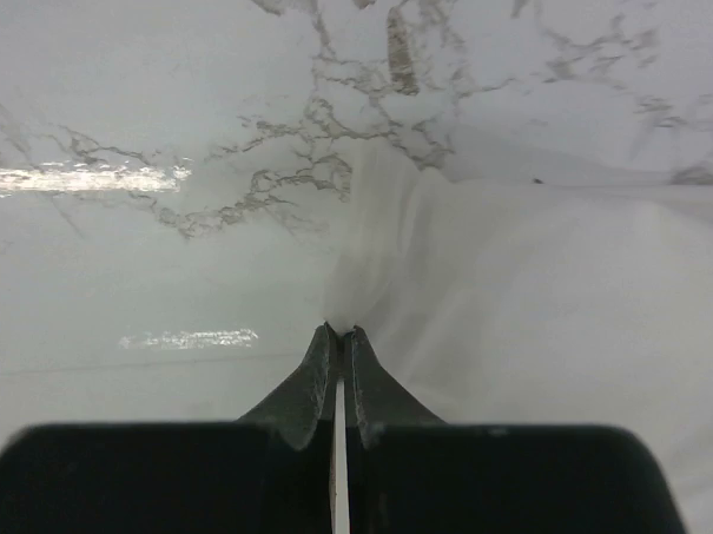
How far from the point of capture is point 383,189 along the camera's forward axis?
0.166 m

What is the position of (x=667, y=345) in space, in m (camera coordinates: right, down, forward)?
(0.144, 0.036, 0.213)

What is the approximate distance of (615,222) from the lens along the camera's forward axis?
188 mm

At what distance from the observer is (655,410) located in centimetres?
22.5

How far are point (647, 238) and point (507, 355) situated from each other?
0.075 m

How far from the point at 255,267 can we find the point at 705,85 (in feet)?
0.599

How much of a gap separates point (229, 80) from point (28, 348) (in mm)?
122

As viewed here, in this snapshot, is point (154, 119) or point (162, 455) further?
point (154, 119)

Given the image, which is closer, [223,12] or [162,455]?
[162,455]

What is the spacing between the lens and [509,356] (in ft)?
0.663

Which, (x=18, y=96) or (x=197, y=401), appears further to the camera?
(x=197, y=401)

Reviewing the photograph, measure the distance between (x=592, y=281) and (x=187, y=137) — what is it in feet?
0.550

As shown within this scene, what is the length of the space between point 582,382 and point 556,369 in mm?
17

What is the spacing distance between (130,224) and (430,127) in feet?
0.355

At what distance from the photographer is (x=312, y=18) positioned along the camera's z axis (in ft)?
0.460

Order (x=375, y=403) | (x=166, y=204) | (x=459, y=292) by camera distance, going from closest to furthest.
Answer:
(x=375, y=403) < (x=166, y=204) < (x=459, y=292)

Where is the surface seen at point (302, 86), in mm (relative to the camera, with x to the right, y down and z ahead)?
(-17, -58, 148)

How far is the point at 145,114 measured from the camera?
5.57 inches

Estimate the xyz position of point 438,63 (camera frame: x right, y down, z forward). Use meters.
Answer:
(0.027, -0.067, 0.153)

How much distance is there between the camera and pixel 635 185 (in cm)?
18.8

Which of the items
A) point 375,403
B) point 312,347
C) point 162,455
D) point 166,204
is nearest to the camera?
point 162,455

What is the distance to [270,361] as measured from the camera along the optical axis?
0.188 meters

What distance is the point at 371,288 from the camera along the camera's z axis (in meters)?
0.179
